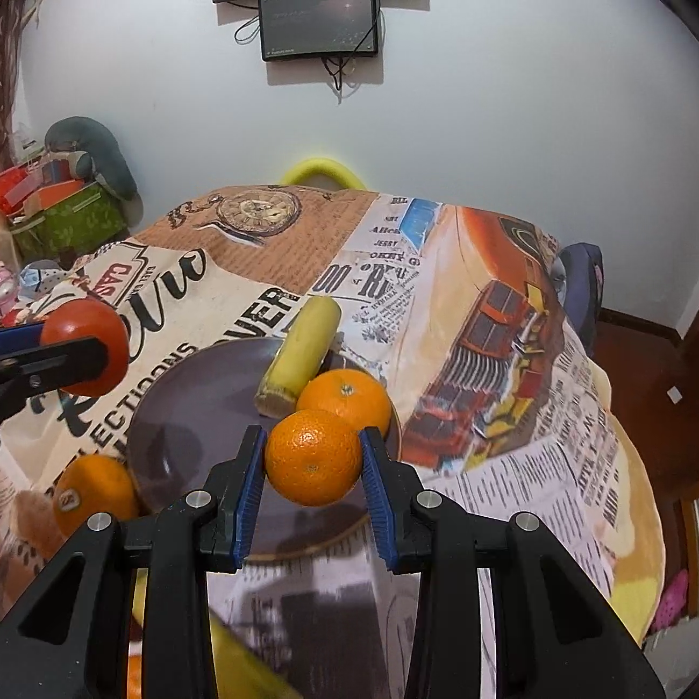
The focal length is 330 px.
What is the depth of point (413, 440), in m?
0.227
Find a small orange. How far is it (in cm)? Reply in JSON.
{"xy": [312, 450], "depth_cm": 10.2}
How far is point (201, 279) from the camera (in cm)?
38.5
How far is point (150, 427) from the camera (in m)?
0.223
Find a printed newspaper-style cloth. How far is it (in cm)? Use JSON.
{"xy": [443, 292], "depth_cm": 33.3}
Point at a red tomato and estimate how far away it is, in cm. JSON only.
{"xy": [76, 319], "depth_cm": 12.3}
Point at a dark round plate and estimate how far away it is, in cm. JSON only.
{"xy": [189, 423], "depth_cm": 24.0}
